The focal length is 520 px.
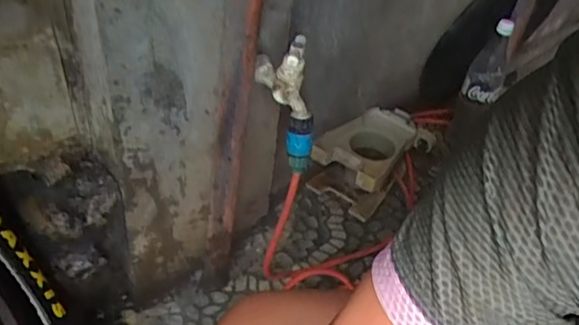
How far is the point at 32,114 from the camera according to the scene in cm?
62.5

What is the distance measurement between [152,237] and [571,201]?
67.3 centimetres

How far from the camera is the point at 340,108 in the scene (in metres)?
1.070

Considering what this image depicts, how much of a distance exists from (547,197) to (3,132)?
59.4 centimetres

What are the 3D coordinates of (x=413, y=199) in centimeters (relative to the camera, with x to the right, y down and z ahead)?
(27.5, 8.2, 114.3)

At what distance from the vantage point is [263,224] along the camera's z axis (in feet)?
3.355

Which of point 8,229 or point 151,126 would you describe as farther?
point 151,126

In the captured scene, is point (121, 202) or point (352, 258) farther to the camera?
point (352, 258)

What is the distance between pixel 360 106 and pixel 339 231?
0.923ft

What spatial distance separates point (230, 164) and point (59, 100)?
0.236m

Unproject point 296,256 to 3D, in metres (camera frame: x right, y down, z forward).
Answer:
(0.013, 0.177, 0.974)

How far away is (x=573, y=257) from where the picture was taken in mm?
220

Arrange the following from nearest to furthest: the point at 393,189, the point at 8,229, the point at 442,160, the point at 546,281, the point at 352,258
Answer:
the point at 546,281
the point at 8,229
the point at 352,258
the point at 393,189
the point at 442,160

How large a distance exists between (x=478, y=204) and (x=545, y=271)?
0.132ft

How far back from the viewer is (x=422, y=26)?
1.157m

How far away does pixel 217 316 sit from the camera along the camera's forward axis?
0.862 meters

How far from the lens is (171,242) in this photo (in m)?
0.840

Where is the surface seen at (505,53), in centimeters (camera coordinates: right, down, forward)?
(47.3, -24.0, 113.3)

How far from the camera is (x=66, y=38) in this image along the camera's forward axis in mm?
635

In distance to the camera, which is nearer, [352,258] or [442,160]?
[352,258]

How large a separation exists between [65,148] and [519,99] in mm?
598

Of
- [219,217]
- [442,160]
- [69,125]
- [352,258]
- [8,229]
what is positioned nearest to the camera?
[8,229]

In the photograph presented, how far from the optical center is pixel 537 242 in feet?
0.740
